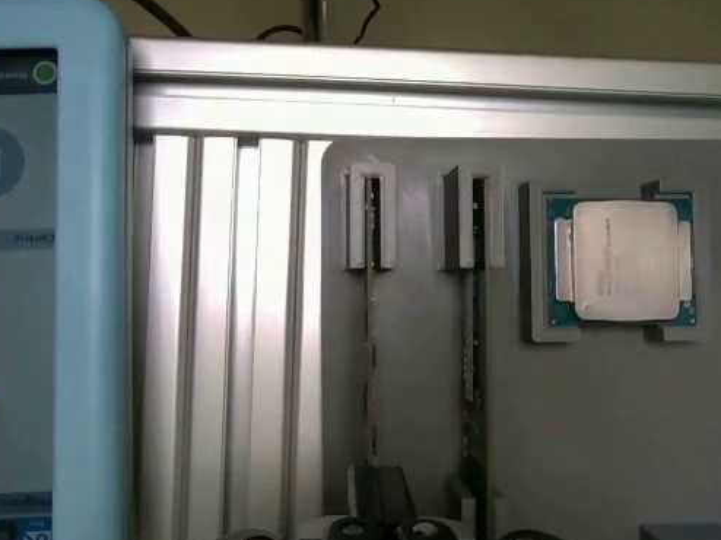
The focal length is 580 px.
In the real scene, the ram near (369, 348) and the grey holder tray near (596, 419) are separated by 9.0 cm, point to point.
The spot at pixel (431, 18) has a depth from the camera of 109.9 cm.
The camera is separated from the processor near (623, 263) by 20.4 cm.
The ram near (369, 348) appears at a camera distance of 19.7 cm.
